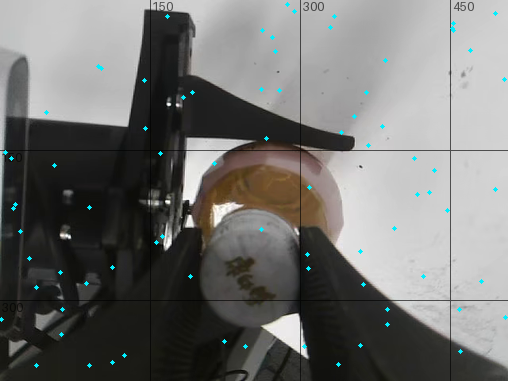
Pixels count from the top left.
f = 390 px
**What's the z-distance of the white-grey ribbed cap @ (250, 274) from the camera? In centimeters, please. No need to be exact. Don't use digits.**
Ten centimetres.

